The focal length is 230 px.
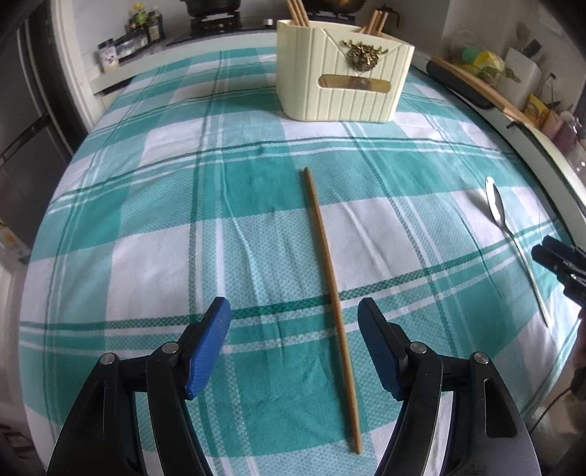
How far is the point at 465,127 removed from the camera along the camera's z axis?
32.9cm

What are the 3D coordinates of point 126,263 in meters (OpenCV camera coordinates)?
(-0.139, 0.021, 0.157)

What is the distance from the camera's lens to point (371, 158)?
0.777ft

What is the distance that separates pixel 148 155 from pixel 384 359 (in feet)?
0.99

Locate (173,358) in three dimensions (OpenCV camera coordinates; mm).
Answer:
(-43, 43, 67)

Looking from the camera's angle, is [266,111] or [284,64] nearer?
[284,64]

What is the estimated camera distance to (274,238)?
6.95 inches

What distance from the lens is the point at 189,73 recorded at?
39.9 centimetres

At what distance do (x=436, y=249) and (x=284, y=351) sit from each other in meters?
0.15

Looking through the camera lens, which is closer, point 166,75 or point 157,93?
point 157,93

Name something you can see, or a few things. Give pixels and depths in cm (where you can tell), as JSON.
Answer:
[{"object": "teal checked tablecloth", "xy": [152, 226], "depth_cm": 17.7}, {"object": "single wooden chopstick", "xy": [332, 288], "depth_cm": 15.5}, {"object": "cream utensil holder", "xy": [341, 69], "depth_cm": 21.0}, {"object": "spoon", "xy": [499, 214]}]

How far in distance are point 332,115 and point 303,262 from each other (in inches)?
8.08

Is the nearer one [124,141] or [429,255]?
[429,255]

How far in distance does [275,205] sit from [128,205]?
5.93 inches

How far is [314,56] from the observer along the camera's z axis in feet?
0.64

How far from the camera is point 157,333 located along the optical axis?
0.13 metres

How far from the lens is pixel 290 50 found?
0.647ft

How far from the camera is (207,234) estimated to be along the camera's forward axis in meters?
0.17
